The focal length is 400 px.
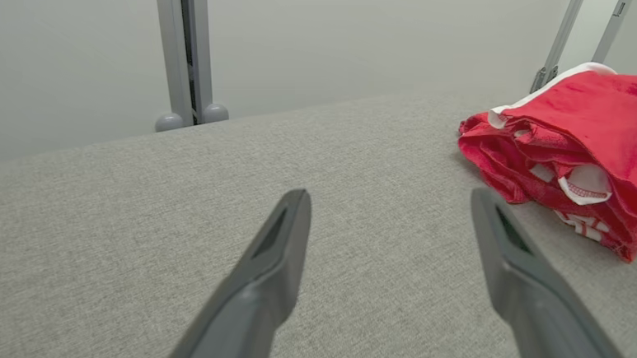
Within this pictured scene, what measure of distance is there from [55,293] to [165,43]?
460 mm

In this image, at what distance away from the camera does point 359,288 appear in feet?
0.753

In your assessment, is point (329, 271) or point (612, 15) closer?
point (329, 271)

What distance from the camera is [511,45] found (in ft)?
3.242

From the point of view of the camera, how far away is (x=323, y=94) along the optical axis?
2.587ft

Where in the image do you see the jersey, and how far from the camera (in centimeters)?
(615, 145), 25.1 centimeters

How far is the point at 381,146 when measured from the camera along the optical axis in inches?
14.50

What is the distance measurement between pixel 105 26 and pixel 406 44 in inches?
20.70

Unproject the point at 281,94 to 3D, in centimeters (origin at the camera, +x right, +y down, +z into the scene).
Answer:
(-6.4, -15.3, 74.7)

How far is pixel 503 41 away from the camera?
3.149 feet

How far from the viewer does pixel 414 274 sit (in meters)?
0.240

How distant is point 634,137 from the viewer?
25.7 cm

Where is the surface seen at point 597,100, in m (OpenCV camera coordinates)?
(0.226, -0.064, 0.290)

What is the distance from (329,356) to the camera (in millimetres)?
197

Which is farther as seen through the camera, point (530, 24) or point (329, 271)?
point (530, 24)

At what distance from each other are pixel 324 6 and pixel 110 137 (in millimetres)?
384

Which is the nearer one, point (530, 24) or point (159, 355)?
point (159, 355)

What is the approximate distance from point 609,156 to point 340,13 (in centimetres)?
56.4
